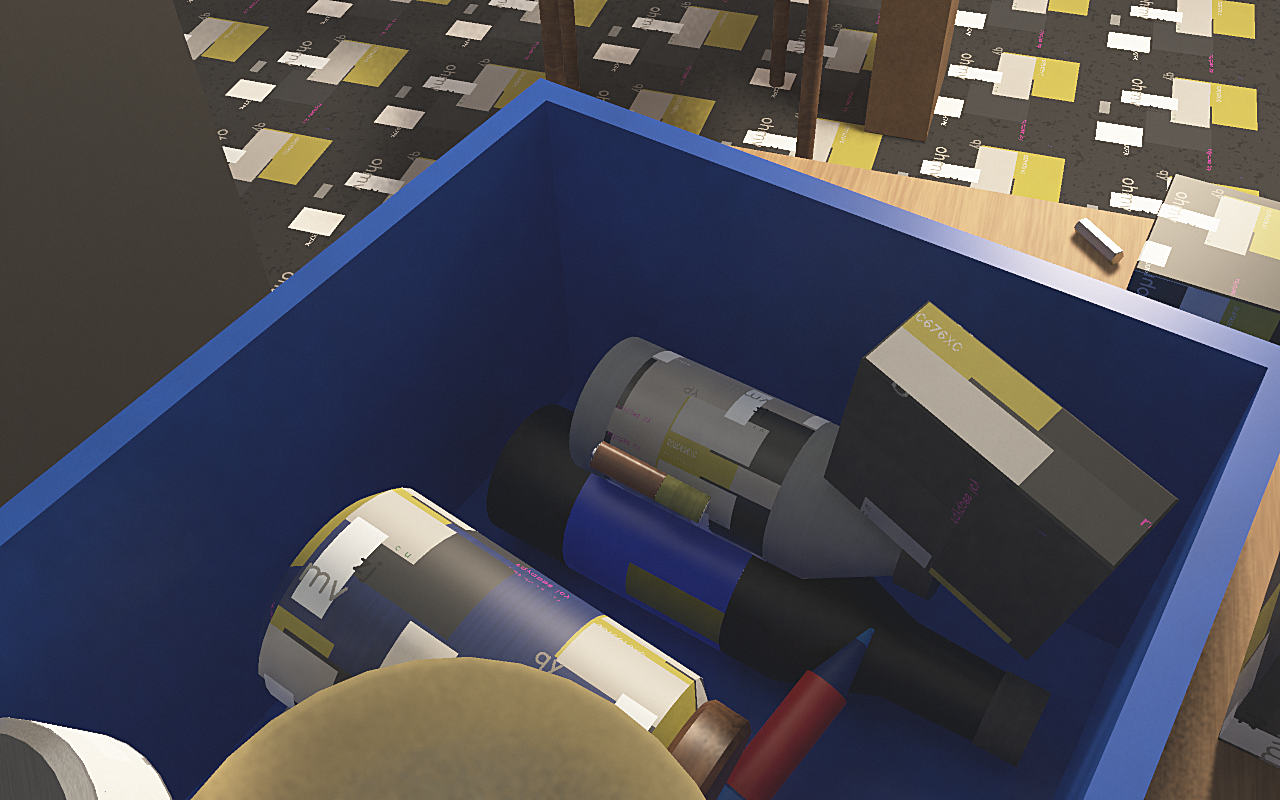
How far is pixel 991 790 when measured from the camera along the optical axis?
1.477 ft

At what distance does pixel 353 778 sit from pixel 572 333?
289mm

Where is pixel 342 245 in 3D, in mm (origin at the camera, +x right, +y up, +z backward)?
(-104, 54, -416)

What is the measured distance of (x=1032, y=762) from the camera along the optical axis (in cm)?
45.7

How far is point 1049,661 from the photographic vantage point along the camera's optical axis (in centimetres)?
48.6

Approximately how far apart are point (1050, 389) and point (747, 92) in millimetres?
1860

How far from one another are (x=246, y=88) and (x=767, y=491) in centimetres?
208.6

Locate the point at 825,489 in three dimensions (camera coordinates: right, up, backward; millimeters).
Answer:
(63, -31, -406)

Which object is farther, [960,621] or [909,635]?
[960,621]

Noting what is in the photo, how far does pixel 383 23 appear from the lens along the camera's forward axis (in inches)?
94.03

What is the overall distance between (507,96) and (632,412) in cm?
187.2

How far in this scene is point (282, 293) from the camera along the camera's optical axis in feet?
1.31

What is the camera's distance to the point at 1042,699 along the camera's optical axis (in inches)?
16.79

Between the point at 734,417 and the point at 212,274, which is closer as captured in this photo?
the point at 734,417

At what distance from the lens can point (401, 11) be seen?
7.933ft

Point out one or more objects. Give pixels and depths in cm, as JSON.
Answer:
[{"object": "bottle", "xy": [747, 594], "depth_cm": 44.9}]

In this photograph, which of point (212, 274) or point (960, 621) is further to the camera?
point (212, 274)

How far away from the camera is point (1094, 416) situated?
418 millimetres
